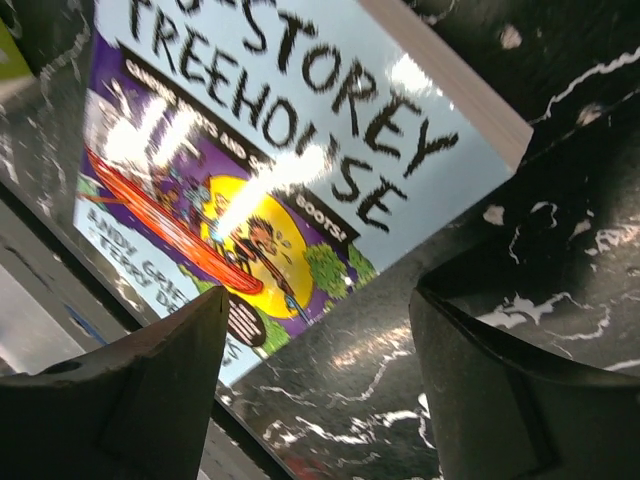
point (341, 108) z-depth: 10.1 cm
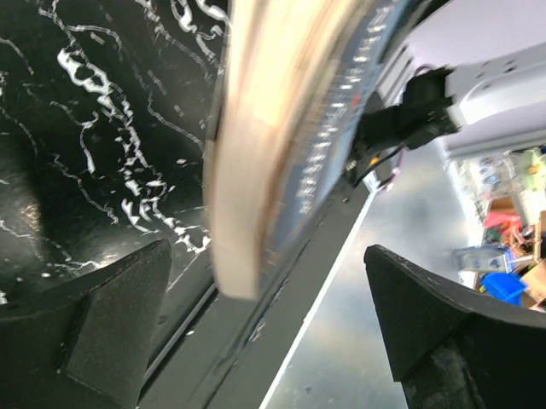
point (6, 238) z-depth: 22.5 cm
